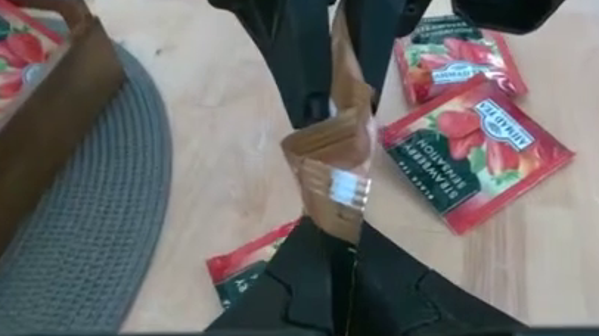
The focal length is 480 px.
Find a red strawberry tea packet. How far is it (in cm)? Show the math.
Position in the image: (474, 152)
Endpoints: (441, 96), (512, 199)
Size in pixels = √((512 − 441)² + (199 − 96)²) = 125 px
Actual size ≈ 6.5 cm
Distance from the camera = focal length × actual size / size in pixels = 480 × 6.5 / 125 = 25.0 cm
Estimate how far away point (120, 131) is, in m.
0.282
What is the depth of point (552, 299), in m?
0.192
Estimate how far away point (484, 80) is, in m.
0.263
